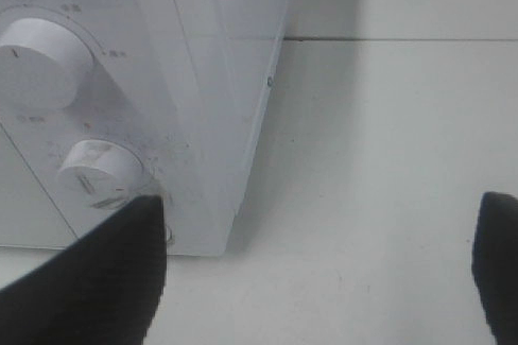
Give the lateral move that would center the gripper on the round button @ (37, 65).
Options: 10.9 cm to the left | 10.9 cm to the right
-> 10.9 cm to the left
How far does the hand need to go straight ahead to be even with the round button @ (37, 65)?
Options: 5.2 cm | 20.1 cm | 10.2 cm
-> 10.2 cm
